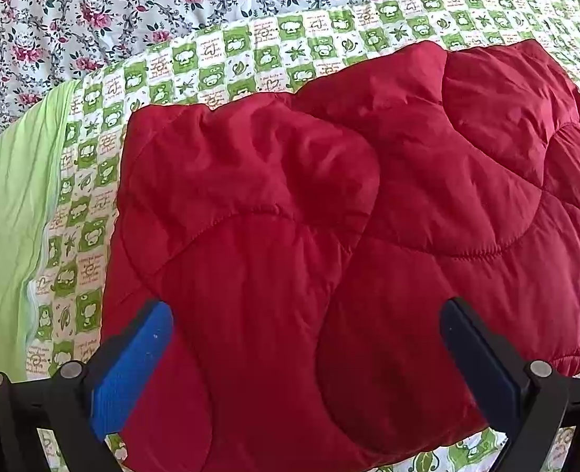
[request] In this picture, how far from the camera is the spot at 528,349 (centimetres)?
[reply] ~12.7 centimetres
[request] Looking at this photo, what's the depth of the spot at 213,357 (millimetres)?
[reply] ~163 millimetres
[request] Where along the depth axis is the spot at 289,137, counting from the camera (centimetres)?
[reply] ~22.5 centimetres
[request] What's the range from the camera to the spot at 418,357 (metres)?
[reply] ~0.139 metres
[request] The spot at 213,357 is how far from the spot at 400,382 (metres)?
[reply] ~0.097 metres
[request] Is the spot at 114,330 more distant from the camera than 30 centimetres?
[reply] No
